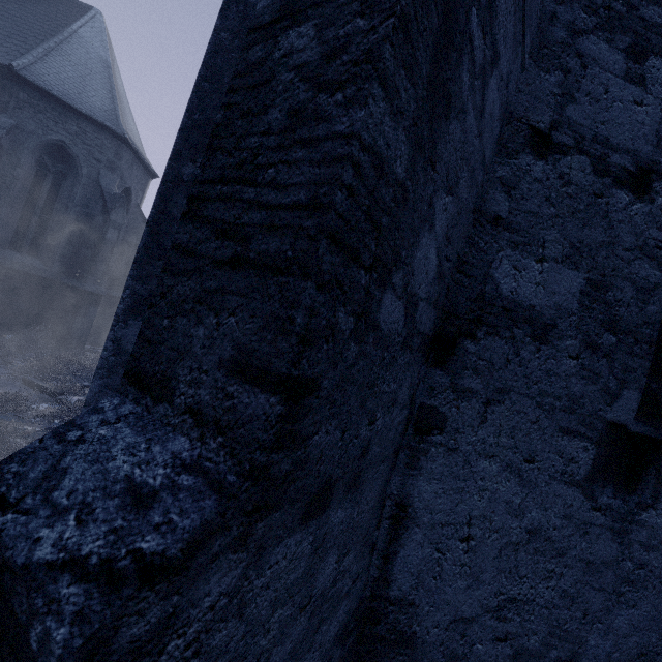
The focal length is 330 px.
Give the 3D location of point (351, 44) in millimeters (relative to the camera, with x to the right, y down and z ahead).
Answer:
(54, -764, 885)

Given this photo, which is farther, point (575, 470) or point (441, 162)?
point (575, 470)

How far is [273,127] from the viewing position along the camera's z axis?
0.97 m

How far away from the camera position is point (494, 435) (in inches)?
80.1

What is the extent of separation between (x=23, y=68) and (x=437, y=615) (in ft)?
48.5

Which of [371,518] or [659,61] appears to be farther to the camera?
[659,61]

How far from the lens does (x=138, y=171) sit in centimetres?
1269

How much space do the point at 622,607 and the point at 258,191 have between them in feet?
10.7

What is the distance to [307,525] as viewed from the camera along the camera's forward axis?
1085 millimetres

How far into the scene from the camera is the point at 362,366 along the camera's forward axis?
1.14 m

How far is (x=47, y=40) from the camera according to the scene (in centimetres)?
1023

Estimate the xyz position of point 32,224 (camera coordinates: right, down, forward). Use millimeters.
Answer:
(-9241, -3283, 10250)

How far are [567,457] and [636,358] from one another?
32.3 inches

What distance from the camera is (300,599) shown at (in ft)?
3.81

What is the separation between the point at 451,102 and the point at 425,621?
106 inches

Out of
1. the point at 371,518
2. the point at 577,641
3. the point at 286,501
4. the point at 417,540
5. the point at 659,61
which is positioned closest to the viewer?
the point at 286,501

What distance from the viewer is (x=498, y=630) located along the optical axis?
2.02 metres

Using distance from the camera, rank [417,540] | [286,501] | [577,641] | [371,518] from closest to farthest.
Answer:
[286,501], [371,518], [417,540], [577,641]

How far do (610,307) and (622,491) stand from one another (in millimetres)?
1205

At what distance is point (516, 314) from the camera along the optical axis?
2072 mm

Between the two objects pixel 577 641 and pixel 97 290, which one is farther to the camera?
pixel 97 290

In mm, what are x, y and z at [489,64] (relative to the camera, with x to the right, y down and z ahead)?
(764, -1281, 1592)

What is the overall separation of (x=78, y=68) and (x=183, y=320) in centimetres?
1503
